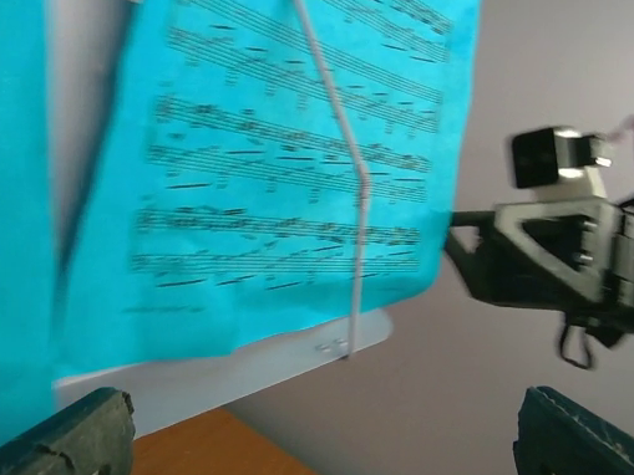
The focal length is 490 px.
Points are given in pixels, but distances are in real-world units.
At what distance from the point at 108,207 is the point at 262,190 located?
0.062 m

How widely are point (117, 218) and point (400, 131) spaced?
14.9 cm

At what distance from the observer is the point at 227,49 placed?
0.571 feet

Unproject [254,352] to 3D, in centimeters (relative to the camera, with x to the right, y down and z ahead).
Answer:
(-2.8, 5.2, 21.9)

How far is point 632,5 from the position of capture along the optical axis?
0.618 m

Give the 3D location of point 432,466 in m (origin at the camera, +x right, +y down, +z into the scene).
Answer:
(0.193, 0.384, 0.808)

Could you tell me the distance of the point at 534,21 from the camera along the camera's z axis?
66.6 cm

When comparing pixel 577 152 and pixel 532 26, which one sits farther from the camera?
pixel 532 26

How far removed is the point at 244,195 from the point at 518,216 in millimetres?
162

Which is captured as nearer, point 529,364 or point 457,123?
point 457,123

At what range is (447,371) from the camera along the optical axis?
30.91 inches

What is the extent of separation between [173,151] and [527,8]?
0.670 meters

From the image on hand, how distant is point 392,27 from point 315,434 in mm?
815

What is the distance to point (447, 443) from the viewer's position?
79.3 centimetres

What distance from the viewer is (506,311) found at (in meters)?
0.738

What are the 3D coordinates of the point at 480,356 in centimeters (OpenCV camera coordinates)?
(25.5, 18.6, 76.0)

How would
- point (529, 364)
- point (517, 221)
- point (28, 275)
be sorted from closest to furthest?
point (28, 275), point (517, 221), point (529, 364)

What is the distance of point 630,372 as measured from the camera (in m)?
0.668

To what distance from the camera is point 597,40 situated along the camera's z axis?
63.8 cm

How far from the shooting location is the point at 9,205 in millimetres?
132

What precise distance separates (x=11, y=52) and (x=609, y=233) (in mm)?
304

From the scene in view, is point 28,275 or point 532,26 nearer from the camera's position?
point 28,275

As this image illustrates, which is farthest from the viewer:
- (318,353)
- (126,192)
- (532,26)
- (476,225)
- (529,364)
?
(529,364)
